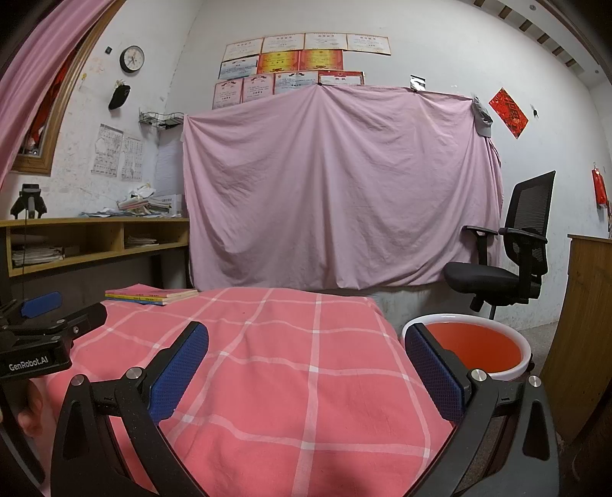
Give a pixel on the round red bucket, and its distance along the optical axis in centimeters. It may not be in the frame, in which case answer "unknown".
(472, 350), 40.7 cm
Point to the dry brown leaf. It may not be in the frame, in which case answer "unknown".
unknown
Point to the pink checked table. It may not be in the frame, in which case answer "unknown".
(291, 367)
